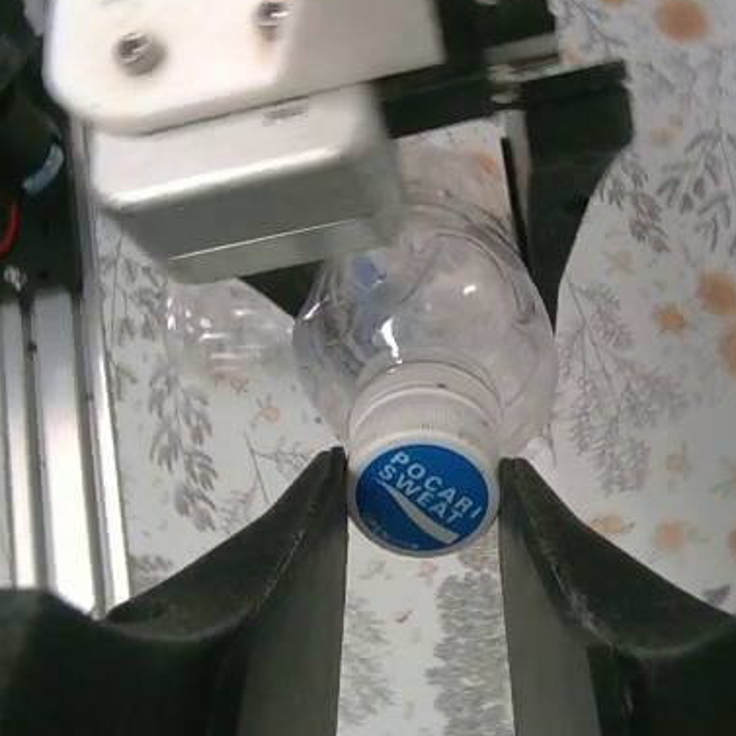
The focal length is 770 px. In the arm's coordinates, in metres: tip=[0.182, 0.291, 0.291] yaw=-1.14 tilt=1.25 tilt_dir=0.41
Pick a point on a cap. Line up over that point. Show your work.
Cap: pixel (420, 500)
Going straight down, the gripper lands at: (428, 472)
Gap right in the picture ≈ -0.002 m
Gap up in the picture ≈ -0.012 m
Picture right, in the arm's axes = (cos(yaw), sin(yaw)) = (cos(-1.14), sin(-1.14)) = (0.418, -0.909)
Picture up, in the arm's axes = (-sin(yaw), cos(yaw)) = (0.909, 0.418)
Move = gap right * picture right + gap up * picture up = -0.002 * (0.418, -0.909) + (-0.012) * (0.909, 0.418) = (-0.012, -0.003) m
New position = tip + move = (0.182, 0.291) + (-0.012, -0.003) = (0.170, 0.288) m
Distance to move = sqrt((-0.012)^2 + (-0.003)^2) = 0.012 m
Lined up before moving (within 0.02 m)? 0.012 < 0.02, so yes
